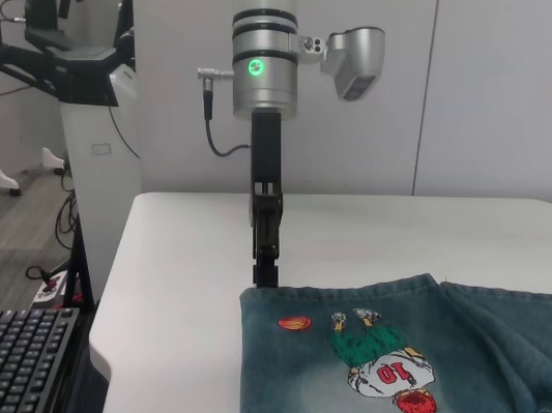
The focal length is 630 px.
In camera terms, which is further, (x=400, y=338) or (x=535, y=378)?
(x=400, y=338)

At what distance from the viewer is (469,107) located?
0.88m

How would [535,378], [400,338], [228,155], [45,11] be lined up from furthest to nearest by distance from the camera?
[45,11] > [228,155] > [400,338] > [535,378]

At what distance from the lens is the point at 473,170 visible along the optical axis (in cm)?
91.4

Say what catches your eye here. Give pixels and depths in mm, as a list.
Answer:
- keyboard (15, 384): 781 mm

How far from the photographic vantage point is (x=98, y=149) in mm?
1733

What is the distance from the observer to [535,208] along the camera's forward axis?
87.6 cm

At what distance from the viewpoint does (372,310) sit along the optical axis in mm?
566

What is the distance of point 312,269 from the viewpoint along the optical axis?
64.3 cm

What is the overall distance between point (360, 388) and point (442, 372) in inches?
2.74

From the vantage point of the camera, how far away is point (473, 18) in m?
0.84

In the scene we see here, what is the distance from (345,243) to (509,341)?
25.4cm

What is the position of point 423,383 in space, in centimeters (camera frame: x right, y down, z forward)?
(10.7, 12.9, 45.5)

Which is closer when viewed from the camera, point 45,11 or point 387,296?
point 387,296

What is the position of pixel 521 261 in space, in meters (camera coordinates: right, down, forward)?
(0.271, 0.061, 0.690)

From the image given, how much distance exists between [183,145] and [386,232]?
0.31 meters

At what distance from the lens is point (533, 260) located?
0.69m

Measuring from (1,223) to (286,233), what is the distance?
7.327 feet
